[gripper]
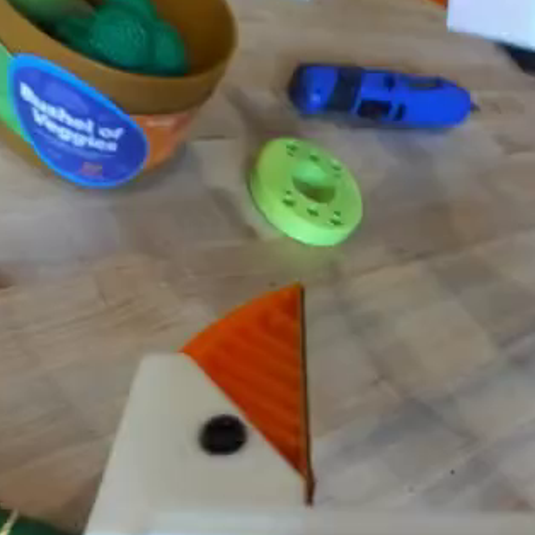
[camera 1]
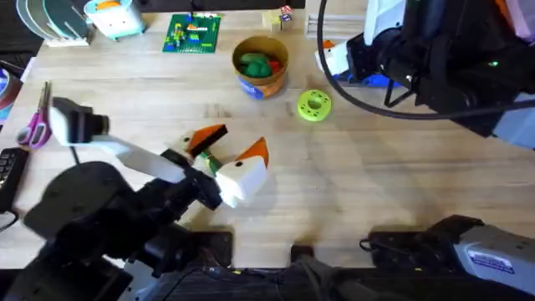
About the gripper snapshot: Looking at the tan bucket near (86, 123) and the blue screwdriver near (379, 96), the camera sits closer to the tan bucket.
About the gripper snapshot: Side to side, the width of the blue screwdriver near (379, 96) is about 45 millimetres.
